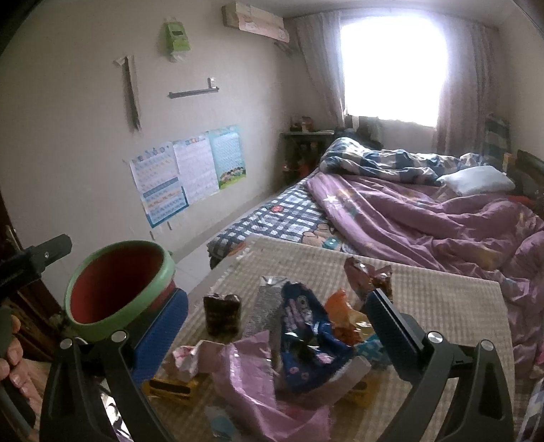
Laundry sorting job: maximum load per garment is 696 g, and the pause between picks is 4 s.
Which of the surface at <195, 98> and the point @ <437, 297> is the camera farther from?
surface at <195, 98>

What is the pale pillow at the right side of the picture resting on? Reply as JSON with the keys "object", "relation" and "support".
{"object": "pillow", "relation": "on", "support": "bed"}

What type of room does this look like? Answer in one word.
Bedroom

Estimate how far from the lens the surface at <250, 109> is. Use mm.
2185

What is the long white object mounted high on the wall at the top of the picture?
An air conditioner

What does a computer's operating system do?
It manages the computer's hardware and lets other programs run on it.

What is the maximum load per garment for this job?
The maximum load per garment is 696 g.

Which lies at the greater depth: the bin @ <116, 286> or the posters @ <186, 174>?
posters

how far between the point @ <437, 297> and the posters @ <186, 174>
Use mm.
1844

